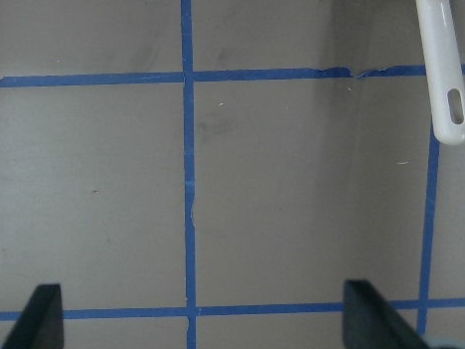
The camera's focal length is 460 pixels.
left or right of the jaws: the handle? right
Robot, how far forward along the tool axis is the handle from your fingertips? 206 millimetres
